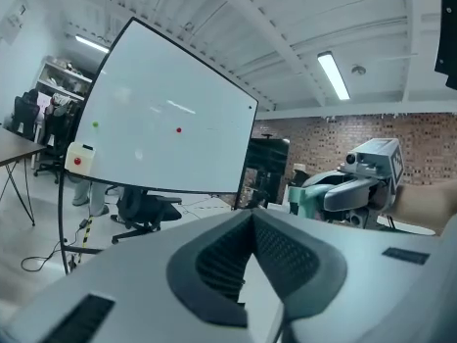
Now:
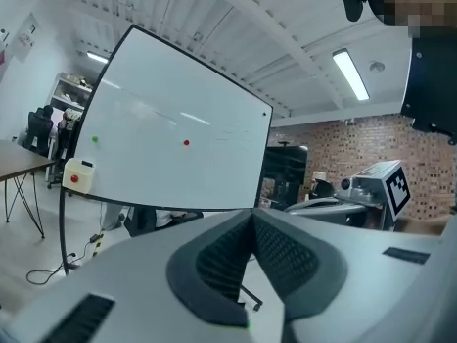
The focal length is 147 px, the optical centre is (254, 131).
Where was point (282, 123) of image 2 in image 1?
[266, 117]
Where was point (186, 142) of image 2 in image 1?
[178, 130]
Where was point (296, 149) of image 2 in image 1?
[278, 142]
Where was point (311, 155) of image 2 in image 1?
[293, 148]
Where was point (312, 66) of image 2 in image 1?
[298, 64]
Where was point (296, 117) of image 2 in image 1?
[280, 111]
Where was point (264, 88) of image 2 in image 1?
[251, 81]
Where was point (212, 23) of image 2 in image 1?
[205, 15]
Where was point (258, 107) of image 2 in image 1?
[244, 100]
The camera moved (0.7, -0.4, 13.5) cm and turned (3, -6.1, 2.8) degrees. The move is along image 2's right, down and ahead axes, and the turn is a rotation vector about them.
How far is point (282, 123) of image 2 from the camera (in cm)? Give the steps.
In image 1: (266, 117)
Lens distortion: small
Corrected for the turn = (266, 117) rotated by (-3, 6.1, -2.8) degrees = (281, 124)
Disparity in x = 281 - 282 = -1 px, too small to triangulate
Depth by eye ≈ 493.1 cm
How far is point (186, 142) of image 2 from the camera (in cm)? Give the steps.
In image 1: (178, 130)
Lens distortion: too large to triangulate
Depth by eye ≈ 92.2 cm
